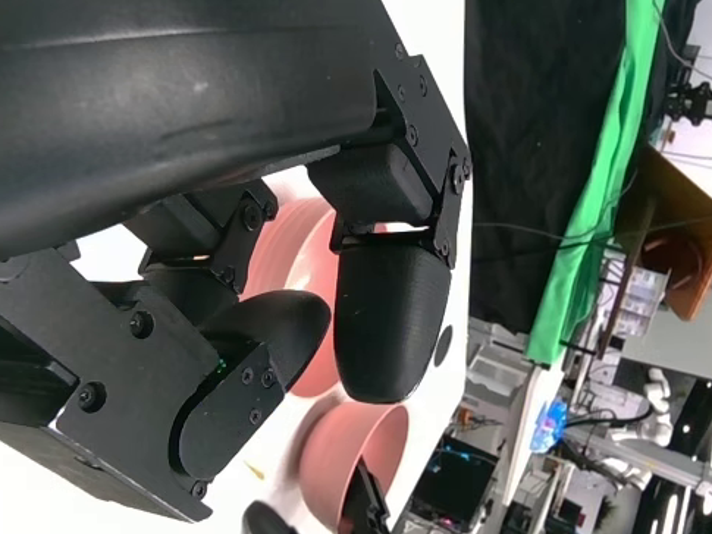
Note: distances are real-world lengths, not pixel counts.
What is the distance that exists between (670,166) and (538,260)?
377 mm

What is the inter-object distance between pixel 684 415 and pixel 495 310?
450.0cm

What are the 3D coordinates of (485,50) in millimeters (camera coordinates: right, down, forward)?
(188, -314, 839)

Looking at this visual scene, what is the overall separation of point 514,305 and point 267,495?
30.75 inches

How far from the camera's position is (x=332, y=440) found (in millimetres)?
446

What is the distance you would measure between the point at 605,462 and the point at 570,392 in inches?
14.57

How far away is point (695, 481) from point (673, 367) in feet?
4.762

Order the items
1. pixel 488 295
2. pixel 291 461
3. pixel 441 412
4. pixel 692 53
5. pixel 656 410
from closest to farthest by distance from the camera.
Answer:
pixel 291 461
pixel 441 412
pixel 488 295
pixel 692 53
pixel 656 410

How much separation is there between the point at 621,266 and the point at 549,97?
1.592ft

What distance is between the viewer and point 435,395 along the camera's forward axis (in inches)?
30.53

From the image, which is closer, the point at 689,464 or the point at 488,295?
the point at 488,295

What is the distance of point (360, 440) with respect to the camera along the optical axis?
0.430 m

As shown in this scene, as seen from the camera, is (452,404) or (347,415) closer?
(347,415)

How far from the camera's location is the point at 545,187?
932 mm

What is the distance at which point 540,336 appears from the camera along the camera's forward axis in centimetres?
112.2

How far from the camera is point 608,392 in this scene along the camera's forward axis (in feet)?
9.382

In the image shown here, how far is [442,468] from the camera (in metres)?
2.608

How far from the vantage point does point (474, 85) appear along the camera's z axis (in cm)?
88.0

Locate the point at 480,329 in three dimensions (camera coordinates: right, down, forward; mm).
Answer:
(262, 131, 1208)

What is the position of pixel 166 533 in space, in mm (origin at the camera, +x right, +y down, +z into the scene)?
(-111, 157, 343)

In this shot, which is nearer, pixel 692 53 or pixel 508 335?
pixel 508 335

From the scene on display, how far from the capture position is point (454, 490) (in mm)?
2545

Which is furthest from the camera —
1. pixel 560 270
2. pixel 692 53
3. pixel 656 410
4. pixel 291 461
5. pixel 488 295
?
pixel 656 410
